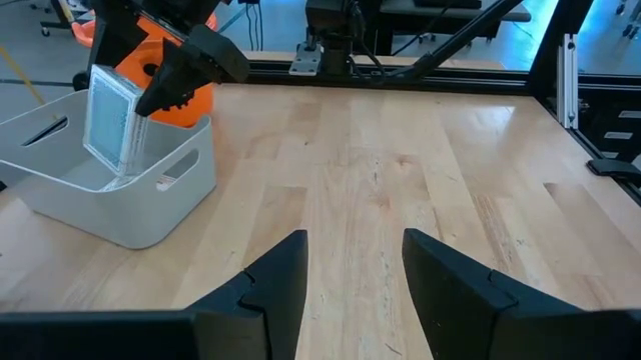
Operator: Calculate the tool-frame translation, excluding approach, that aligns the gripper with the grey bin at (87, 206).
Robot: Move the gripper 21.1 centimetres left and 5.6 centimetres down.
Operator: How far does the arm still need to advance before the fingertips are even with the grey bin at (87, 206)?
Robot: Roughly 15.3 centimetres ahead of the tips.
